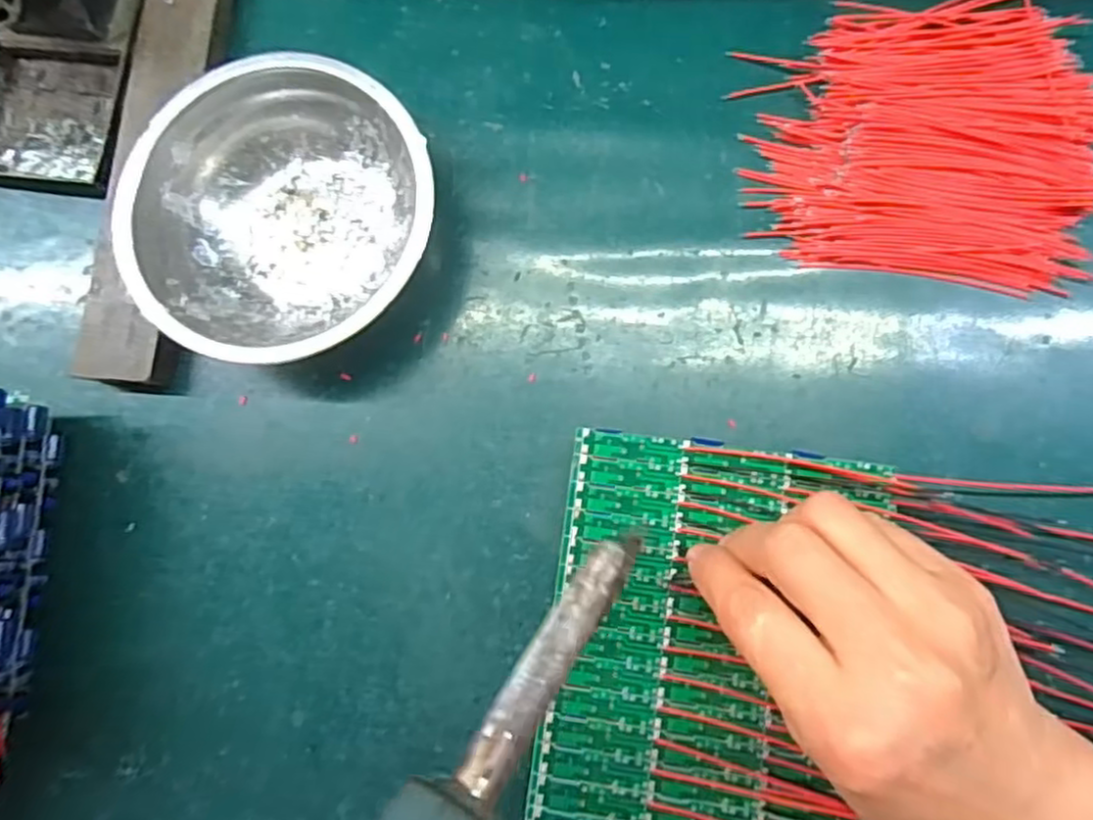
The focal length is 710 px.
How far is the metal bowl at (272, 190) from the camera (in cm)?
30.2
